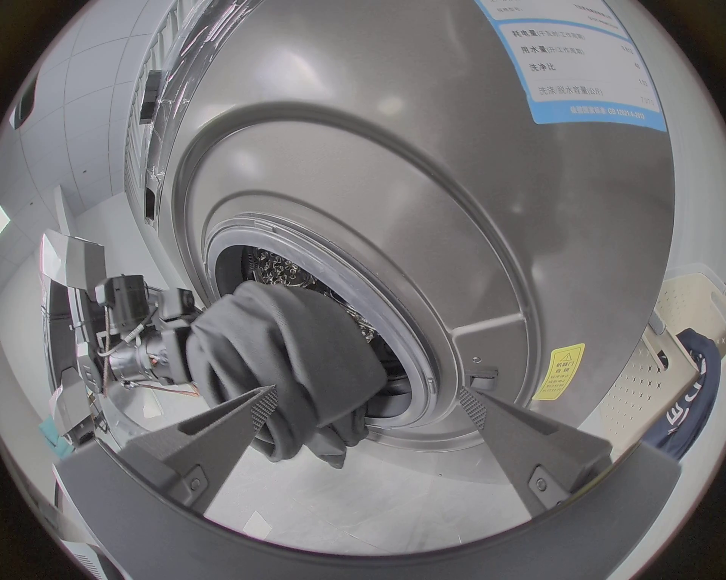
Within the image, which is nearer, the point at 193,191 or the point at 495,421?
the point at 495,421

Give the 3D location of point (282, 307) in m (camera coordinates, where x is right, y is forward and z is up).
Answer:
(-0.060, 0.137, -0.013)

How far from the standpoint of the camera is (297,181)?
93mm

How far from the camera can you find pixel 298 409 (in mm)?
121

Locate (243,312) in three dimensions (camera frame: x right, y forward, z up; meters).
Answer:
(-0.094, 0.138, -0.018)

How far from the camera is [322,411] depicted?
134 mm

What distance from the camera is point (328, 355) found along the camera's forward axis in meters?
0.145

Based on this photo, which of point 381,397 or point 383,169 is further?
point 381,397

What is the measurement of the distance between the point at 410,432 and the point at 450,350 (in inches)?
7.63

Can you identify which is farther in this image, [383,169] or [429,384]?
[429,384]

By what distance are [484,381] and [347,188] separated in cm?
14.4

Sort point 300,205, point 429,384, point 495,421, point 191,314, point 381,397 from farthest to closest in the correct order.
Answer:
point 381,397, point 191,314, point 429,384, point 300,205, point 495,421

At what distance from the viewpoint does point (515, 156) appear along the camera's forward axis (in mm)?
44

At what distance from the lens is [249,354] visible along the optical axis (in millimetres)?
119

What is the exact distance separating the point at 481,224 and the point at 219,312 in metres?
0.187

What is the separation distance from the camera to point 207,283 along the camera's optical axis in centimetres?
26.0

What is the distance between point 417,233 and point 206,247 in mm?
220

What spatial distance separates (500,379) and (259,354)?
0.525 ft

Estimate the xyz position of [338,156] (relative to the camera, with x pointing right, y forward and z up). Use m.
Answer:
(-0.011, 0.074, 0.058)

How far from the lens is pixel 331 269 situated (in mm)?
112

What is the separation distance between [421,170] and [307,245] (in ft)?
0.244

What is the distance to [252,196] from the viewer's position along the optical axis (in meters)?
0.114

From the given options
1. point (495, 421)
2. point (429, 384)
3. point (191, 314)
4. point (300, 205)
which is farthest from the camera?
point (191, 314)
